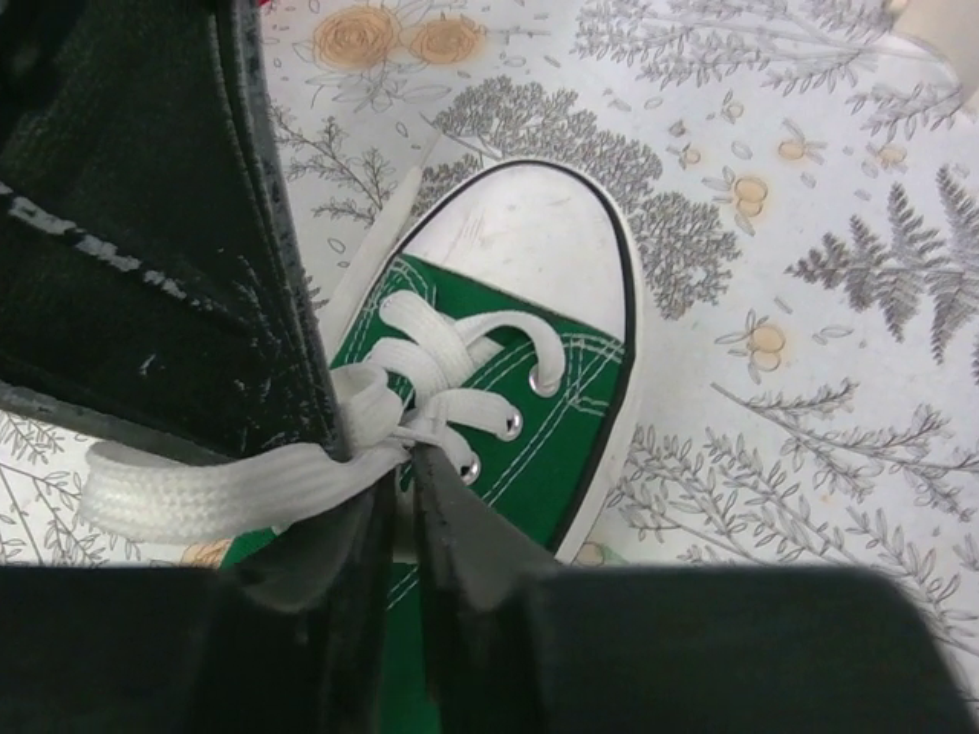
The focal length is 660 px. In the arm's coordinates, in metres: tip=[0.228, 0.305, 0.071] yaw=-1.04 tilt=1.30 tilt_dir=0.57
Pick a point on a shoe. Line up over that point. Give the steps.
Shoe: pixel (548, 428)
Going straight down, the gripper lands at: (402, 455)
Gap right in the picture ≈ 0.035 m
Gap up in the picture ≈ 0.016 m
Picture right, in the arm's axes = (cos(yaw), sin(yaw)) = (cos(-1.04), sin(-1.04)) = (0.506, -0.862)
Picture up, in the arm's axes = (-sin(yaw), cos(yaw)) = (0.862, 0.506)
Move = gap right * picture right + gap up * picture up = 0.035 * (0.506, -0.862) + 0.016 * (0.862, 0.506) = (0.032, -0.022) m
New position = tip + move = (0.228, 0.305) + (0.032, -0.022) = (0.260, 0.283) m
Length of the move = sqrt(0.032^2 + (-0.022)^2) = 0.039 m
Already lined up (within 0.02 m)? 0.039 >= 0.02, so no
